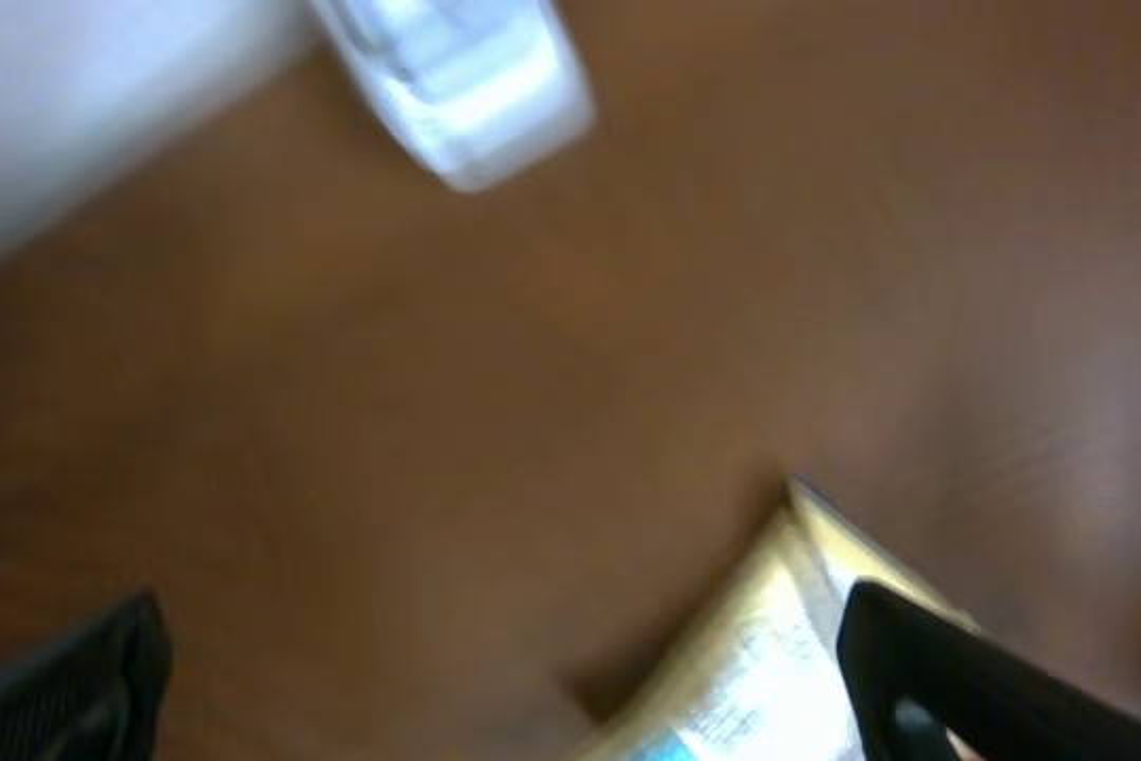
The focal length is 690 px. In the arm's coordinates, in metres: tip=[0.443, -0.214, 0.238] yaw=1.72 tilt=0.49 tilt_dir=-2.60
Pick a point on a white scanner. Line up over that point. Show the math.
White scanner: pixel (455, 77)
Spot straight below the gripper: (611, 450)
Error right in the picture ≈ -0.072 m
Error up in the picture ≈ 0.179 m
Picture right, in the arm's axes = (cos(yaw), sin(yaw)) = (cos(1.72), sin(1.72)) = (-0.149, 0.989)
Picture up, in the arm's axes = (-sin(yaw), cos(yaw)) = (-0.989, -0.149)
Move = error right · picture right + error up · picture up = -0.072 · (-0.149, 0.989) + 0.179 · (-0.989, -0.149) = (-0.166, -0.098) m
New position = tip + move = (0.443, -0.214) + (-0.166, -0.098) = (0.277, -0.312) m
Distance to move = √((-0.166)² + (-0.098)²) = 0.193 m
Lined up already (within 0.02 m)? 0.193 ≥ 0.02, so no
